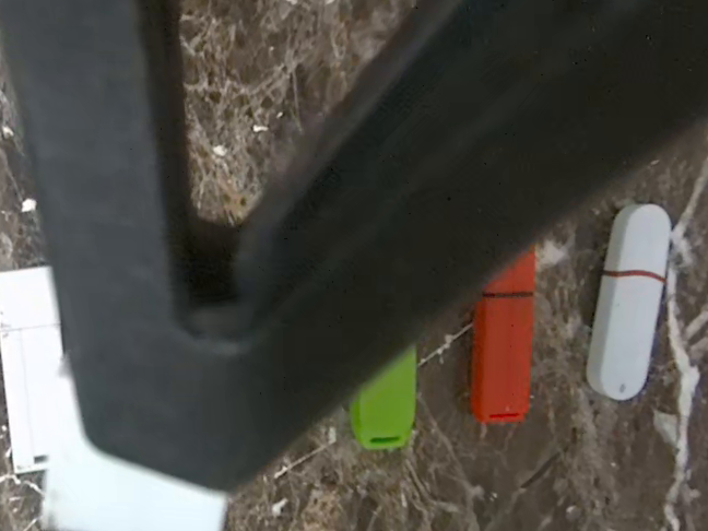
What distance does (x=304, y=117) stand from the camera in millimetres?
231

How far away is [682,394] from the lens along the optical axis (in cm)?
29.9

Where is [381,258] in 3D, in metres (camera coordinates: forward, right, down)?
(0.054, 0.001, 0.000)

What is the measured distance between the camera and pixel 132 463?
0.210 feet

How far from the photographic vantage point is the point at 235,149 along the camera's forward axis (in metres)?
0.223

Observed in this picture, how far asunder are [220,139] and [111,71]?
0.179m

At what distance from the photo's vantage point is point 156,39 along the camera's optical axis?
0.149ft

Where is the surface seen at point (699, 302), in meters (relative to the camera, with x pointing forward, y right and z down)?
(0.299, 0.111, 0.012)

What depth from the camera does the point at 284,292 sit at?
55mm

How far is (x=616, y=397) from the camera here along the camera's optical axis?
0.278m

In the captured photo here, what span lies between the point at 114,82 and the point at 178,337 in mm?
20

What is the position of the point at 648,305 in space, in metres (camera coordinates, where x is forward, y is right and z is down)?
(0.278, 0.089, 0.012)

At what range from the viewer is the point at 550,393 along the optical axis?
277 mm

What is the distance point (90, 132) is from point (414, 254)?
0.023 meters

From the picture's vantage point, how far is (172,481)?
0.065 meters

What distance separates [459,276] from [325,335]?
0.010 meters
